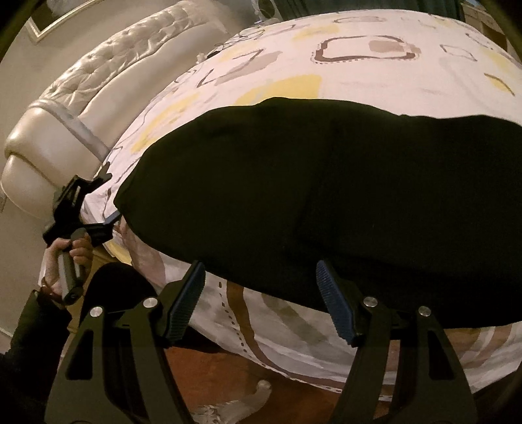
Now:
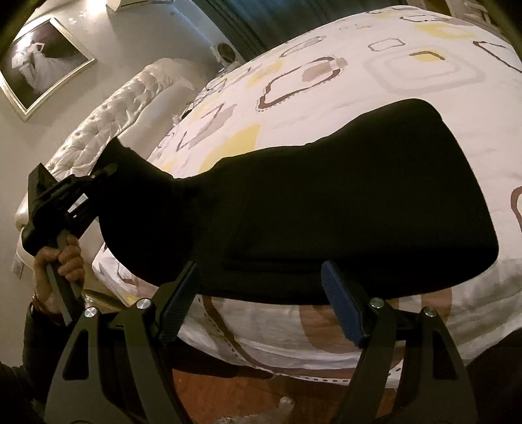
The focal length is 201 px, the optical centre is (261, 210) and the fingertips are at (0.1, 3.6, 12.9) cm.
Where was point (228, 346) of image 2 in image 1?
[238, 339]
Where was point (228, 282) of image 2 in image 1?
[279, 280]
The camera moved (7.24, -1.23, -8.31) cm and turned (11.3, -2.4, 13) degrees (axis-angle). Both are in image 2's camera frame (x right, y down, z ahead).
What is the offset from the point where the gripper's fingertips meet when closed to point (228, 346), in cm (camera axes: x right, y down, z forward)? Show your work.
In image 1: (238, 339)
Lens distortion: too large to triangulate
Depth by eye ≈ 26.0 cm
Right of the camera ≈ -5.1 cm
Down from the camera ≈ 21.2 cm
Offset = (right, down, depth) - fingertips = (-5.1, 21.2, 26.0) - (0.1, 3.6, 12.9) = (-5.2, 17.6, 13.1) cm
Between the fingers? no
